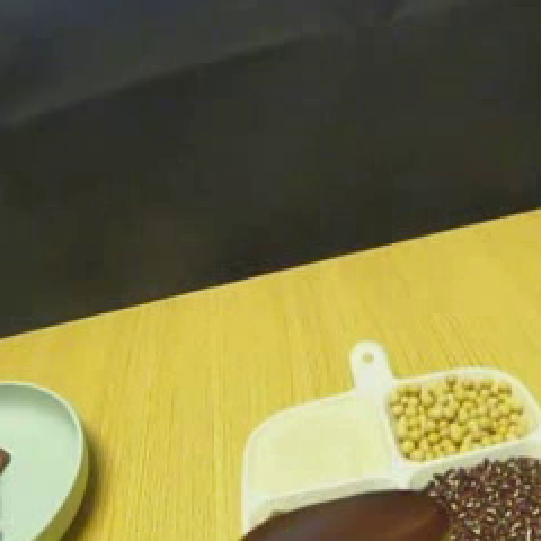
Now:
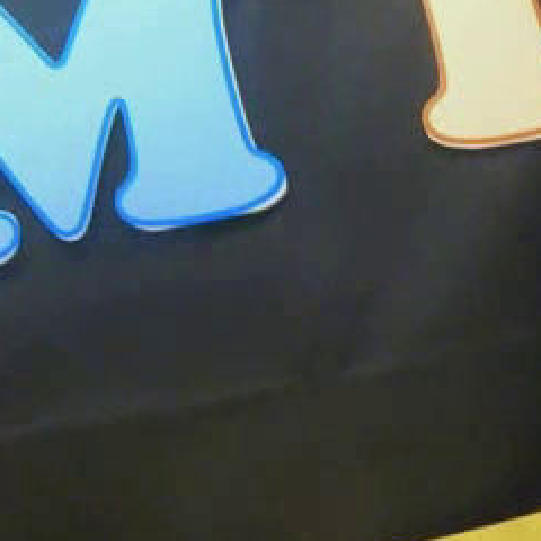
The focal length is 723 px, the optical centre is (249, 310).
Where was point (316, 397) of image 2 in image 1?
[364, 60]
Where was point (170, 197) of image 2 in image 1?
out of view
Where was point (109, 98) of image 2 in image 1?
out of view
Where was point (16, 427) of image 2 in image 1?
[24, 121]
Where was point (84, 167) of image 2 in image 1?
out of view
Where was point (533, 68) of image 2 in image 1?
out of view
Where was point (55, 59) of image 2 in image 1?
out of view
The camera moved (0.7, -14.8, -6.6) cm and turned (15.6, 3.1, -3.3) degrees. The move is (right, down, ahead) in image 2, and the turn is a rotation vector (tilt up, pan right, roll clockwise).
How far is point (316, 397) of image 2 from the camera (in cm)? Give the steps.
Same point in image 1: (364, 60)
Lens distortion: too large to triangulate
Estimated depth ≈ 61.7 cm
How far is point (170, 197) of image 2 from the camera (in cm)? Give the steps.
Same point in image 1: out of view, so can't triangulate
Estimated depth ≈ 58.3 cm
